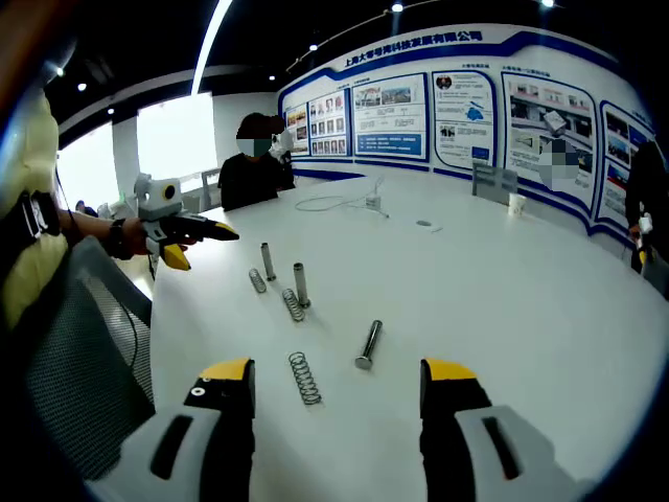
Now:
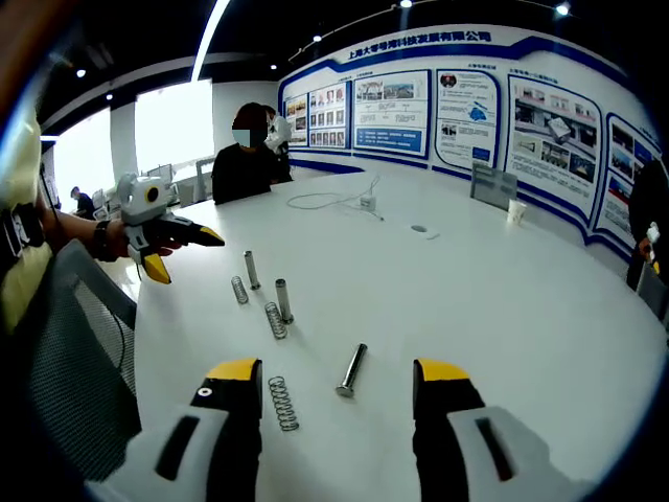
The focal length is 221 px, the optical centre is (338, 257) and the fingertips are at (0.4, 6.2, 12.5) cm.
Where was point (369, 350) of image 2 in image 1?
[383, 327]
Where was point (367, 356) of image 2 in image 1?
[382, 331]
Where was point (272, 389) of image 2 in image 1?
[292, 365]
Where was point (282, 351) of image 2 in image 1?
[300, 333]
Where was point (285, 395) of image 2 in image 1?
[307, 370]
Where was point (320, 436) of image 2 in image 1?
[339, 410]
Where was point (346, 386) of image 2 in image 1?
[365, 357]
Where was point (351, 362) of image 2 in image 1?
[368, 336]
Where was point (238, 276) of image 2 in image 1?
[255, 268]
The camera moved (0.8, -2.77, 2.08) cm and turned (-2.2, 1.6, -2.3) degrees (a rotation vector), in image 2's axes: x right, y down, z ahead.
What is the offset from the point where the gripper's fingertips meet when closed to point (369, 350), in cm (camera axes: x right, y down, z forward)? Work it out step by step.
Match in image 1: (383, 327)
Lens distortion: too large to triangulate
Estimated depth: about 21.9 cm
Right of the camera: about 3.3 cm
Down from the camera: about 9.9 cm
Offset = (right, down, depth) - fingertips = (3.3, 9.9, 21.9) - (0.4, 6.2, 12.5) = (2.9, 3.7, 9.4) cm
Between the fingers? no
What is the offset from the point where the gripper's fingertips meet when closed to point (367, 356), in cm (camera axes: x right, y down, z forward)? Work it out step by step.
Match in image 1: (382, 331)
Lens distortion: too large to triangulate
Estimated depth: about 21.3 cm
Right of the camera: about 3.0 cm
Down from the camera: about 10.3 cm
Offset = (right, down, depth) - fingertips = (3.0, 10.3, 21.3) - (0.4, 6.2, 12.5) = (2.6, 4.1, 8.8) cm
Between the fingers? no
